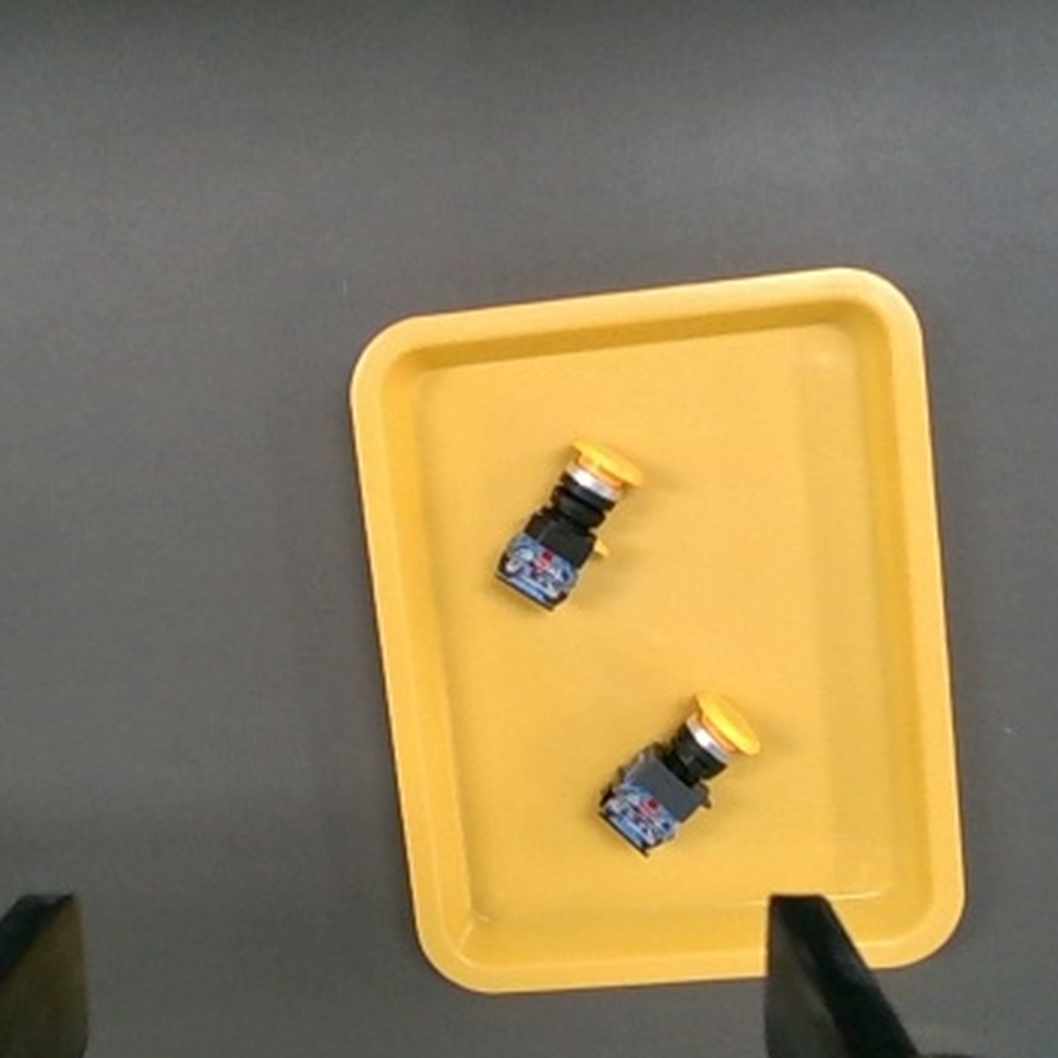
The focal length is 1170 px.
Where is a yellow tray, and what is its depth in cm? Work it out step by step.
Position in the image: (767, 580)
Endpoints: (628, 294), (700, 978)
Apparent size = √((700 - 628)² + (978 - 294)²) = 688 px
Actual size ≈ 33.3 cm
Depth = focal length · actual size / apparent size = 1170 · 33.3 / 688 = 56.6 cm
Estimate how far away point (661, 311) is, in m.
0.541
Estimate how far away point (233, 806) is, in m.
0.614
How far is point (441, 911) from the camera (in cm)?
57.7
